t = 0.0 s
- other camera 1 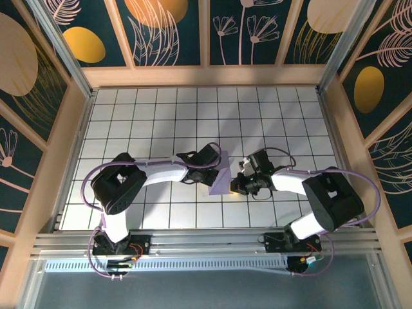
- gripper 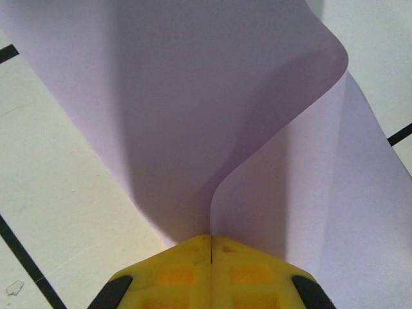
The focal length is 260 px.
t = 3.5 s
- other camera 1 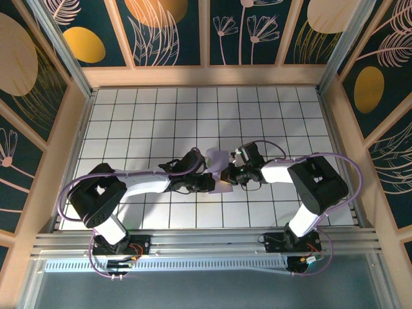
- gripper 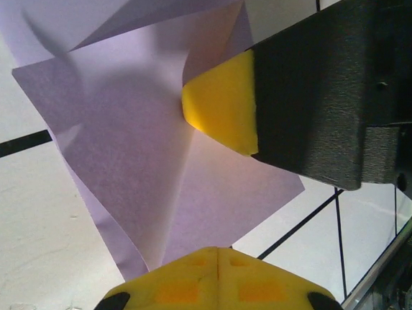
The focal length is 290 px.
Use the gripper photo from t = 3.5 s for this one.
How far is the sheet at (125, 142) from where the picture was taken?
That's 0.106 metres.
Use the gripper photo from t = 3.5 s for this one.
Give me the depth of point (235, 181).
About 0.141 metres from the camera.
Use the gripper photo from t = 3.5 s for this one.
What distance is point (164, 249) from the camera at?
Depth: 0.121 metres.
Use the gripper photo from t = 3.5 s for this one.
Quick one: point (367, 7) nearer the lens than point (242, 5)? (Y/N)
Y.
